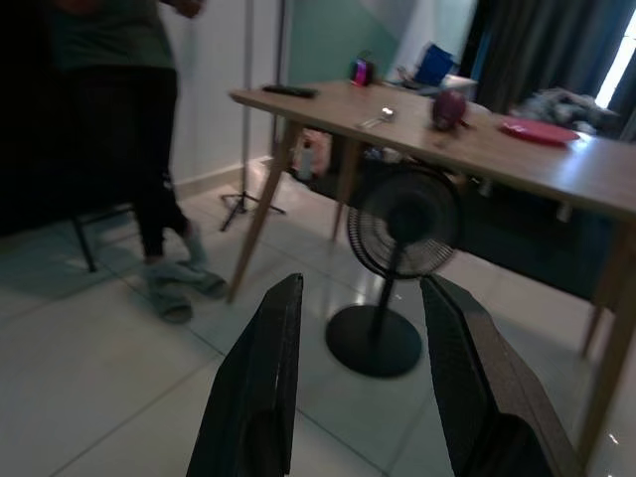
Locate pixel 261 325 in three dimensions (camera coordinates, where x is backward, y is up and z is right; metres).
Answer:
(-0.083, -0.019, -0.011)

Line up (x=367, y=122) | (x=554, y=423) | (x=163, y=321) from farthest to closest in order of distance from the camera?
(x=163, y=321) → (x=367, y=122) → (x=554, y=423)

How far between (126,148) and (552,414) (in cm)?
120.7

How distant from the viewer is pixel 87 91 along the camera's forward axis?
104.3 centimetres

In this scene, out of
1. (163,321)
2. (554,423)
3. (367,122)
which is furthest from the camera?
(163,321)

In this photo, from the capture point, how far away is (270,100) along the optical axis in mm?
995

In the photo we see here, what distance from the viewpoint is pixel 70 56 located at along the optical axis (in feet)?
3.425

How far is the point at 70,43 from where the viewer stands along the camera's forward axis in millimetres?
1034

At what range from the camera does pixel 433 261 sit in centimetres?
102.1

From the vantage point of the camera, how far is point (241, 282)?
1.314 metres

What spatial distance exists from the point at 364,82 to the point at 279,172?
48.8 cm

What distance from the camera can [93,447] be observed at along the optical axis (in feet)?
2.902

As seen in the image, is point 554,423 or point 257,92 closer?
point 554,423

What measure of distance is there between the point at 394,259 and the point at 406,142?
33.8 centimetres

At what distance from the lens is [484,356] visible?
74 millimetres

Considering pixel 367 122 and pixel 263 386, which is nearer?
pixel 263 386

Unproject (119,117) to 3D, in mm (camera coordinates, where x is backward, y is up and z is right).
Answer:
(-1085, 304, -528)

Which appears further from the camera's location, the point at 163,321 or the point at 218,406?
the point at 163,321

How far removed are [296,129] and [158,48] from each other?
46.6 centimetres

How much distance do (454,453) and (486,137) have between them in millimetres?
946

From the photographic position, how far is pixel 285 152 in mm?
1100

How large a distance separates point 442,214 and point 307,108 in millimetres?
421

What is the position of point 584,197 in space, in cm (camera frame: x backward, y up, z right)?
(-68.5, 5.8, 44.7)
